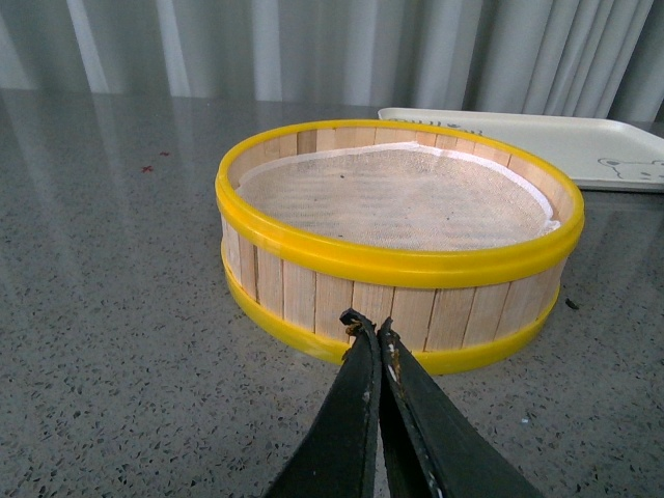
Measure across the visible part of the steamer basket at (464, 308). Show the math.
Actual size ≈ 17.3 cm
Edge pixels: (222, 225), (563, 265)
Size in the image = √((563 − 222)² + (265 − 225)²) = 343 px
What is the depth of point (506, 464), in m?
0.06
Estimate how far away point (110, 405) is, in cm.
17.7
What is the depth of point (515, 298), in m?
0.19
